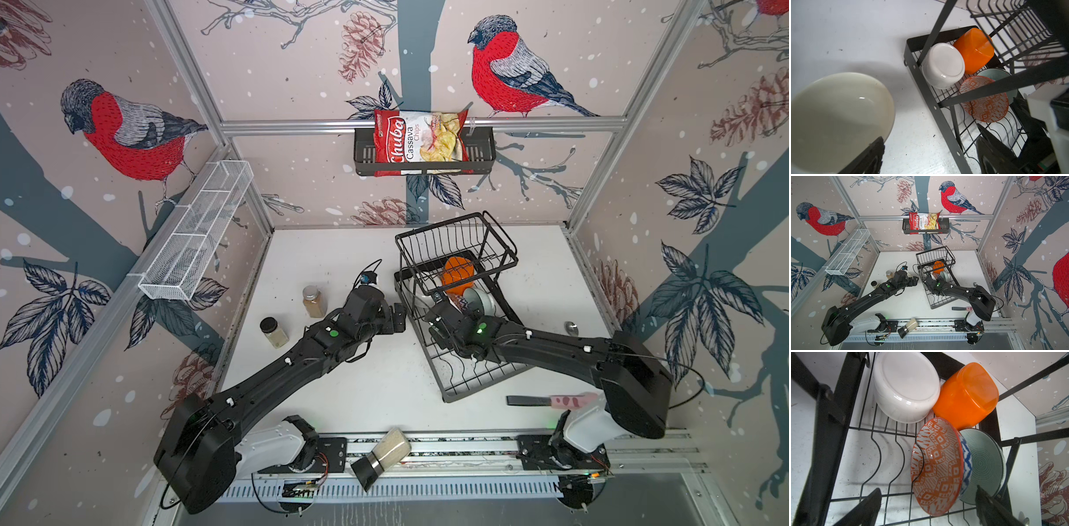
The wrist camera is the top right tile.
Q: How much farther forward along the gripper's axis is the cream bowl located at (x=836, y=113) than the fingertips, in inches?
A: 2.3
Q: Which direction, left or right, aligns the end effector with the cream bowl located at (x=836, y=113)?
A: left
